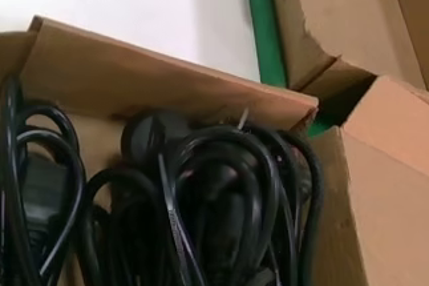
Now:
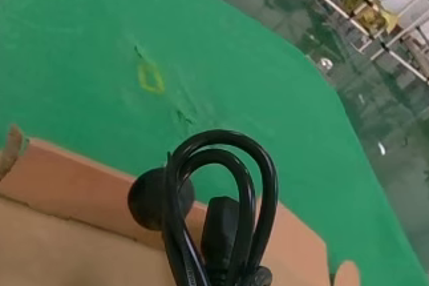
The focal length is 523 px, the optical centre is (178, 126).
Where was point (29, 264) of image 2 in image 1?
out of view
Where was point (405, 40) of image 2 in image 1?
out of view
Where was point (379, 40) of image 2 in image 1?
out of view
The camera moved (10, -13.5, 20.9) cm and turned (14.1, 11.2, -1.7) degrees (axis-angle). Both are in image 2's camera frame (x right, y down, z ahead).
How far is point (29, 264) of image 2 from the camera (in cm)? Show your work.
In image 1: out of view, so can't triangulate
Depth ≈ 31.8 cm
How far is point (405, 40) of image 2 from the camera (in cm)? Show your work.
In image 1: out of view, so can't triangulate
Depth ≈ 527.3 cm
